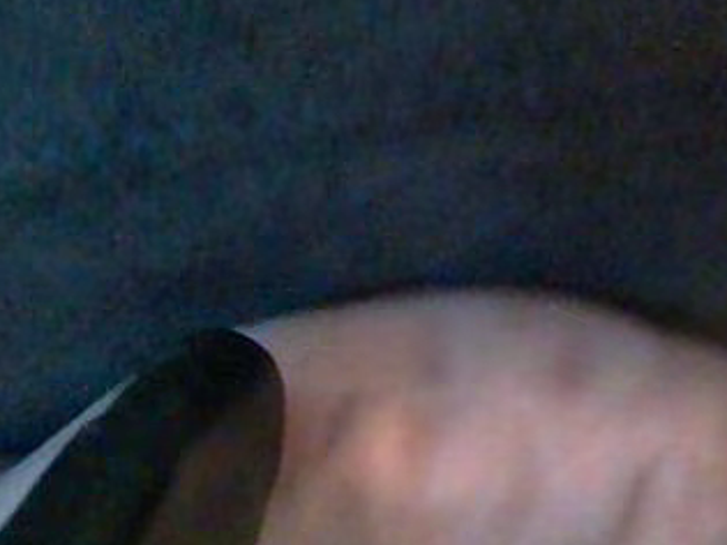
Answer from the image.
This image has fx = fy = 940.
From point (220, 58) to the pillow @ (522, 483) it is 5.6 cm.
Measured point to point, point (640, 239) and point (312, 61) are 4.8 cm apart.
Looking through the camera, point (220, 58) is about 8.9 cm away.
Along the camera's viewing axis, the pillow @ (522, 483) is 10.4 cm out.
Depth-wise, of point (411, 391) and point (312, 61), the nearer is point (312, 61).
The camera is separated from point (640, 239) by 11.3 cm.
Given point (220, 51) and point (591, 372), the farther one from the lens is point (591, 372).
